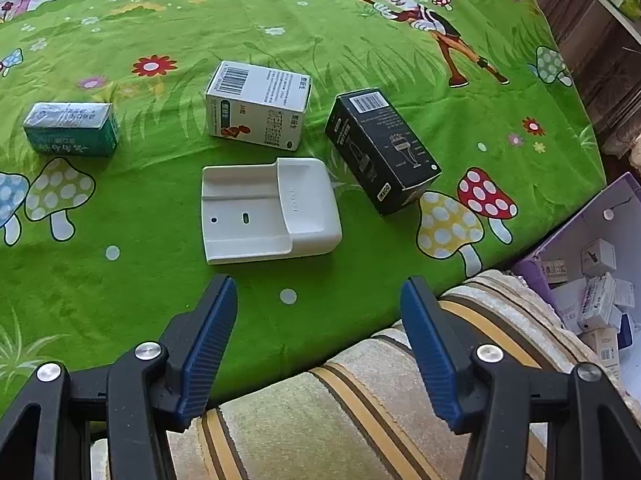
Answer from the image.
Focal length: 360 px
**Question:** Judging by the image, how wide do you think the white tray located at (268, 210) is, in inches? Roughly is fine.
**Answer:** about 3 inches

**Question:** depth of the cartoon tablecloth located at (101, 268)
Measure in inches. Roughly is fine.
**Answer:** about 7 inches

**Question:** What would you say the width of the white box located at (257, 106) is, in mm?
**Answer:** about 66 millimeters

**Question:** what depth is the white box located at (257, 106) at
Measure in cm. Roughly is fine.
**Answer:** about 23 centimeters

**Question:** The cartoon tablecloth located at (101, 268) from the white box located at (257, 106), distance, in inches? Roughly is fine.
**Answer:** about 6 inches

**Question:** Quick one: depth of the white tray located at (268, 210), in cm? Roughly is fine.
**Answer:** about 23 centimeters

